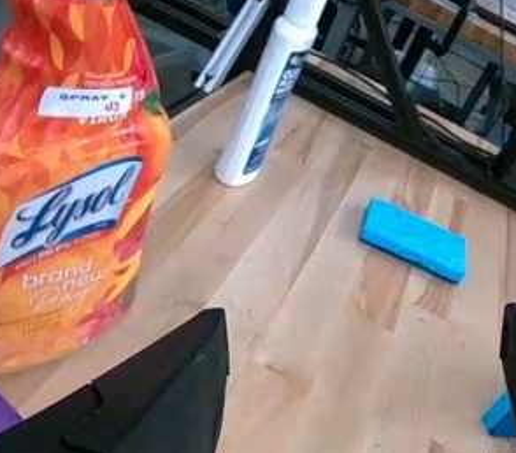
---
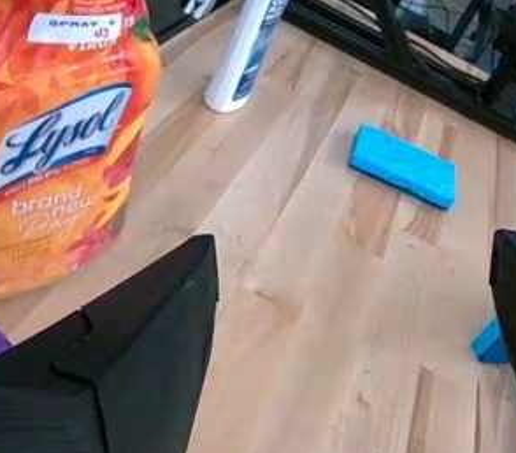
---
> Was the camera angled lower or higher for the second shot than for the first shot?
lower
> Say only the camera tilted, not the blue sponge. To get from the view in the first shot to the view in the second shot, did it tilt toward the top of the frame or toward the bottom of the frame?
toward the bottom of the frame
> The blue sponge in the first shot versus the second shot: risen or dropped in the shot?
dropped
